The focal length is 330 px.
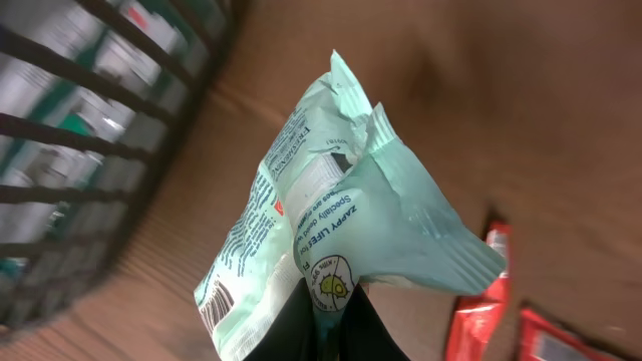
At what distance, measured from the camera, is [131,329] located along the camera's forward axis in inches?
11.67

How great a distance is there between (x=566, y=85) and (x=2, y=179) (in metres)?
0.380

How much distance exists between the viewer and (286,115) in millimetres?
291

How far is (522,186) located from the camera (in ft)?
0.846

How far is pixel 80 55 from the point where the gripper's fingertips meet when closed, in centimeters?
18.2

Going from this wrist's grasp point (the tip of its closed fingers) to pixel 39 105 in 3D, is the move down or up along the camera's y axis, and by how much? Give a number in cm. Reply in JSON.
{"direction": "up", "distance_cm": 7.2}

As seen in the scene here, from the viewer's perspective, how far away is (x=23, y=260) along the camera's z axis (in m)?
0.200

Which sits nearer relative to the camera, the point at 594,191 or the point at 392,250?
the point at 392,250

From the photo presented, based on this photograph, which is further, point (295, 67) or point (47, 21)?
point (295, 67)

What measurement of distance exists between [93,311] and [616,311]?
44.0 centimetres

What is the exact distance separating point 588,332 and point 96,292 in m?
0.416

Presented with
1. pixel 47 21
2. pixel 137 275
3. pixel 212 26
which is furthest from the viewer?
pixel 137 275

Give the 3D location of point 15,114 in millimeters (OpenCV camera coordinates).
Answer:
(-149, -32, 157)

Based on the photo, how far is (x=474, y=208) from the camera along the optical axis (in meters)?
0.262

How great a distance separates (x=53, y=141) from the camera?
18.1cm

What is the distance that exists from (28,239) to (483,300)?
31.4 cm

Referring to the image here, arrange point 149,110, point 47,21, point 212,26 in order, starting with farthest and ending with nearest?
point 212,26 > point 149,110 > point 47,21

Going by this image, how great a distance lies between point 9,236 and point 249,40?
23.0 cm

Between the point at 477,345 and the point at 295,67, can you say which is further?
the point at 295,67

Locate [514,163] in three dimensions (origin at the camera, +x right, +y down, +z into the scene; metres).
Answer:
(0.153, -0.014, 0.260)

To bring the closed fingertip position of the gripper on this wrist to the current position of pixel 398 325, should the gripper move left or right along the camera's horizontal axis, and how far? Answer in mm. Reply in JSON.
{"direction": "right", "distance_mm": 62}

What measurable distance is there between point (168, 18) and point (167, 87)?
53 millimetres

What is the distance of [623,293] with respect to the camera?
240mm

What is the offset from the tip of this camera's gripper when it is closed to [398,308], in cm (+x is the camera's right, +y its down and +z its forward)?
(6.2, 7.0, 16.8)

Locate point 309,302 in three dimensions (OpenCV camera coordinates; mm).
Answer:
(-3, 30, 79)

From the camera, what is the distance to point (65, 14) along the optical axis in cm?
15.7

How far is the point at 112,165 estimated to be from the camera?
0.771ft
